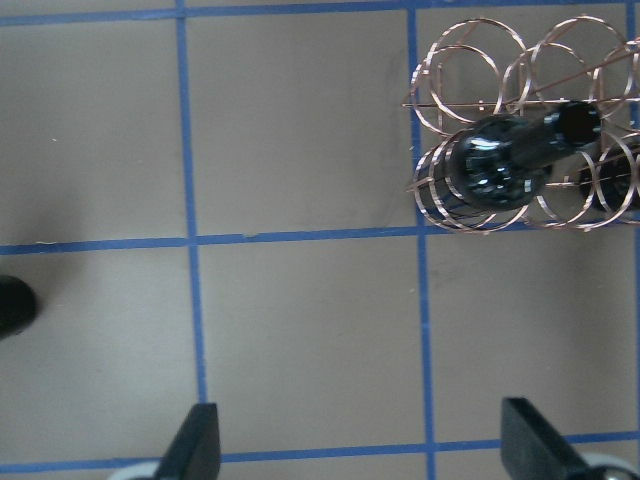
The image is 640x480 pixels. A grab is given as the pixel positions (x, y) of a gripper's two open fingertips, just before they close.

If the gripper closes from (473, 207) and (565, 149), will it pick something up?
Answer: No

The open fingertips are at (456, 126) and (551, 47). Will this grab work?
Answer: No

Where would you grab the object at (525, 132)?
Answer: [[524, 107], [572, 164]]

